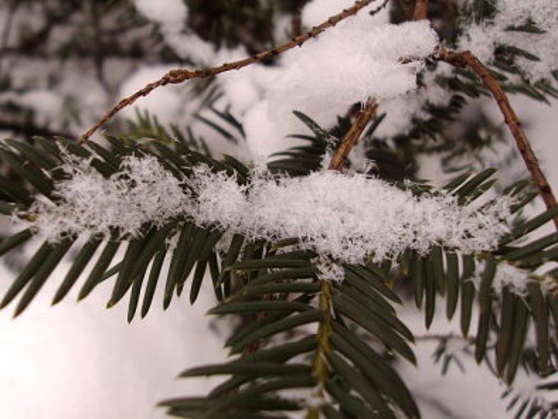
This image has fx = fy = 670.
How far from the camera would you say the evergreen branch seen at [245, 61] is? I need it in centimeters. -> 17.8 cm
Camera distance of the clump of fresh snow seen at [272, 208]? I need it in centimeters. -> 17.8 cm
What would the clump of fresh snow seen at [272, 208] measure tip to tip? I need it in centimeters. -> 11.8 cm
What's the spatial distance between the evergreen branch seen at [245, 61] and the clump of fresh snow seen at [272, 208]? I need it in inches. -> 1.6 in
